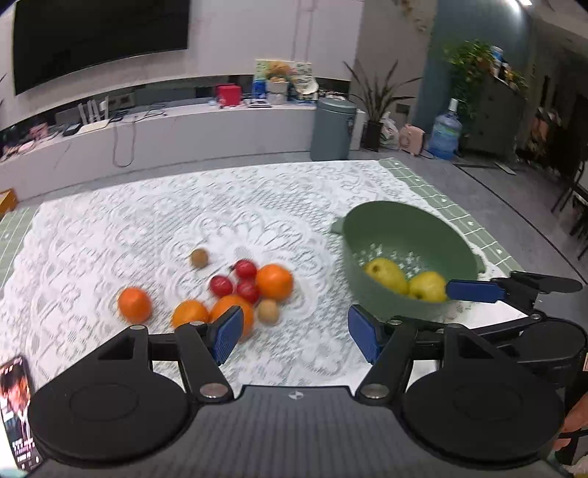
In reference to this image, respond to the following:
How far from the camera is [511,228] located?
4.651ft

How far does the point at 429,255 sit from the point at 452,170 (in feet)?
6.727

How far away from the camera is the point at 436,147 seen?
2.151m

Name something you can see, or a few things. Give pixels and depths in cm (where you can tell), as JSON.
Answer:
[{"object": "colander", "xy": [408, 227], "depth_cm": 41.2}, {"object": "phone", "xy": [17, 405]}]

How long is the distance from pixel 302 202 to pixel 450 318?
337 millimetres

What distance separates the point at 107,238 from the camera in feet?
1.281

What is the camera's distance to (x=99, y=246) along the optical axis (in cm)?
37.4

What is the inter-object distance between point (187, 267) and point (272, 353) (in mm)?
175

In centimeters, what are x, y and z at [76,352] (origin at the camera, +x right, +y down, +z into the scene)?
(-26.6, 12.9, 23.5)

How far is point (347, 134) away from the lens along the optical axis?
154.4 centimetres

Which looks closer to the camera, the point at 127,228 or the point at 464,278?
the point at 464,278

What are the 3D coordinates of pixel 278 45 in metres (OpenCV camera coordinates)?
(-0.115, -1.324, 1.461)

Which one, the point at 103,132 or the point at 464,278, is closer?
the point at 464,278

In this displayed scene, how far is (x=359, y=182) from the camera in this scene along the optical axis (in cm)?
62.2

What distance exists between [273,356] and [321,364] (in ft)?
0.175

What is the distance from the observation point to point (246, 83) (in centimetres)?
160.3

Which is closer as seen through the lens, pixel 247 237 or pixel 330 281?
pixel 330 281

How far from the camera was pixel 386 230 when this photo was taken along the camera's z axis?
0.419 metres
